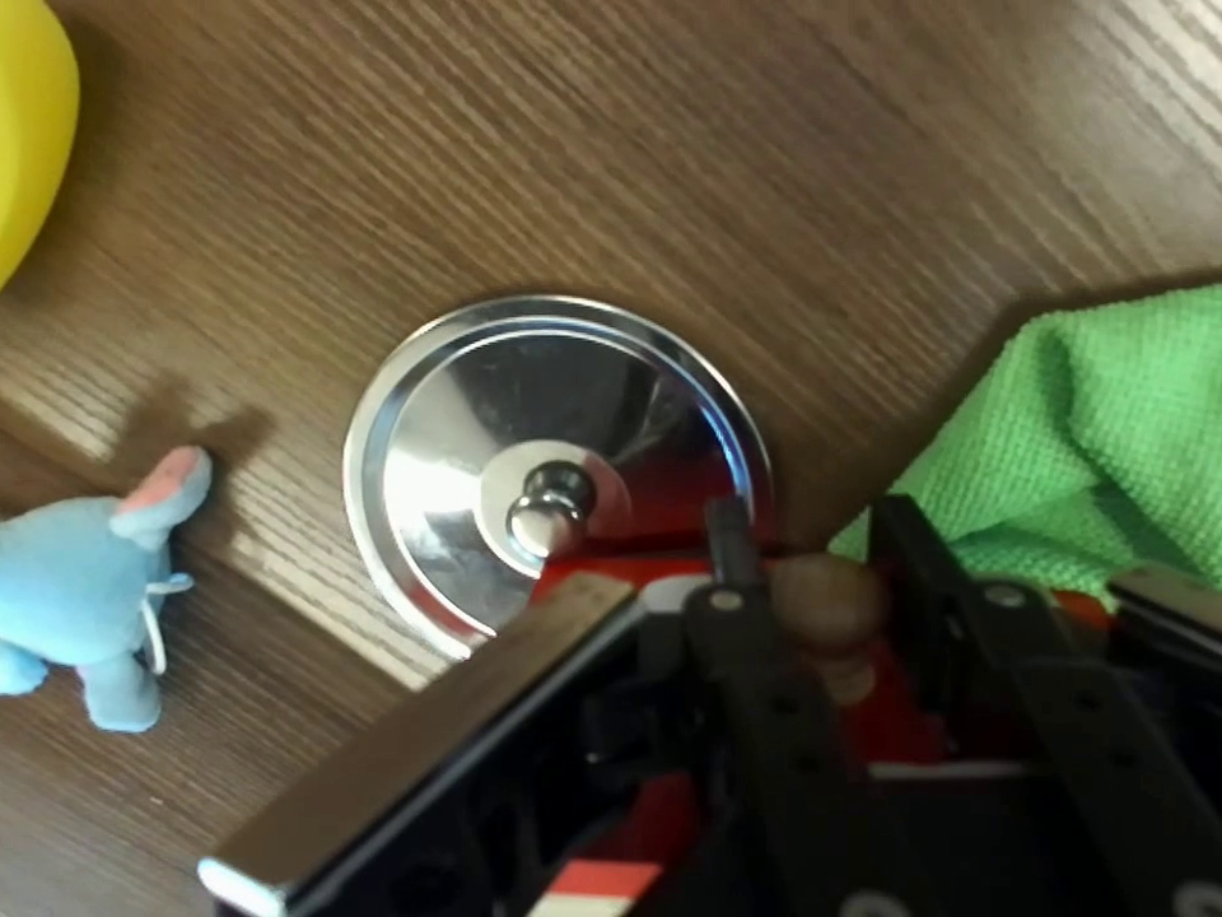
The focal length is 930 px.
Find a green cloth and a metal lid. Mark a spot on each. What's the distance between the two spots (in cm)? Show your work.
Green cloth: pixel (1221, 431), depth ≈ 17.4 cm
Metal lid: pixel (554, 434), depth ≈ 20.8 cm
Offset in the image plane ≈ 12.8 cm
Depth offset = 20.8 - 17.4 = 3.4 cm
Straight-line distance = √(offset in the image plane² + depth offset²) = √(12.8² + 3.4²) = 13.2 cm
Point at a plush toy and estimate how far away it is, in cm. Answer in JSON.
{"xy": [5, 596], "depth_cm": 19.8}
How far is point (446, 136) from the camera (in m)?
0.187
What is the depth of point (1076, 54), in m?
0.169
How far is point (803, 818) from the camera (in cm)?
7.8
